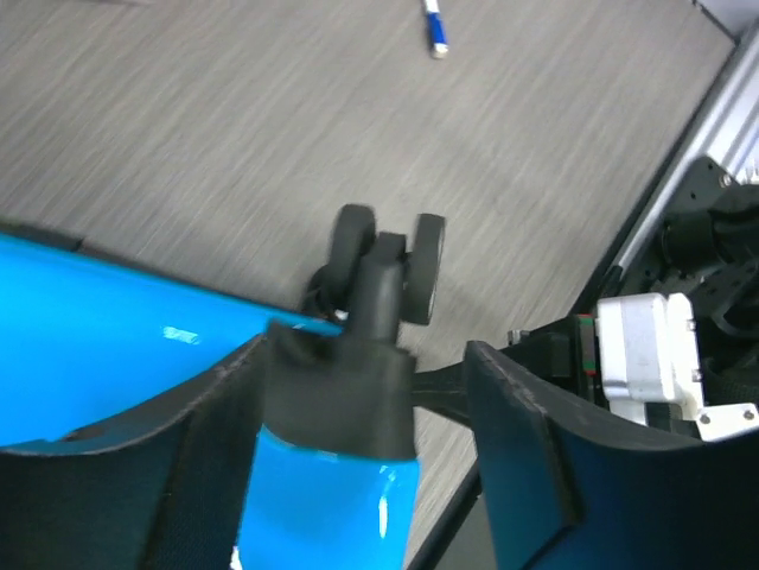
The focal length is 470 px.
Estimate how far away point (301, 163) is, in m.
0.399
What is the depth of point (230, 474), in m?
0.107
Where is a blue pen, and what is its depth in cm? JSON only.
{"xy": [439, 40], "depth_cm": 42.2}
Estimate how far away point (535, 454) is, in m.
0.086
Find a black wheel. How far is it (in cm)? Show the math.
Pixel: (425, 255)
Endpoints: (414, 323), (431, 215)
Size in the image = sqrt((431 - 414)^2 + (323 - 215)^2) = 109 px
Actual size ≈ 5.3 cm
Distance from the camera = focal length * actual size / size in the image = 470 * 5.3 / 109 = 22.9 cm
